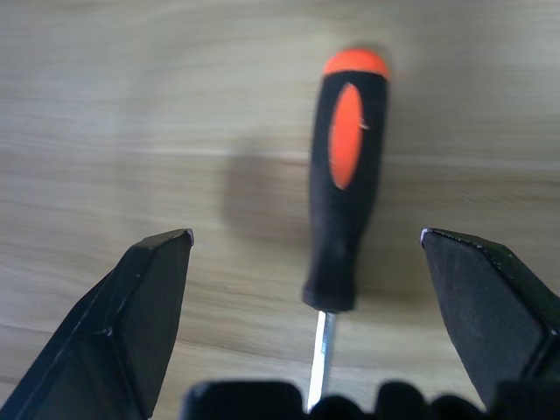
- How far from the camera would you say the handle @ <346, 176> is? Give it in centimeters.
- Its depth is about 11.2 centimeters.
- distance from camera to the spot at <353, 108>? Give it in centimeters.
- About 11.1 centimeters from the camera.
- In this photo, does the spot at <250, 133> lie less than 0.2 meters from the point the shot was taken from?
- Yes.
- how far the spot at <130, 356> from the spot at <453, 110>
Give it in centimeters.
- Roughly 12.4 centimeters.
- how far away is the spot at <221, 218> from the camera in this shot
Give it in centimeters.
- 13.8 centimeters from the camera.
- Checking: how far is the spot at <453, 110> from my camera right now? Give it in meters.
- 0.122 meters, roughly.
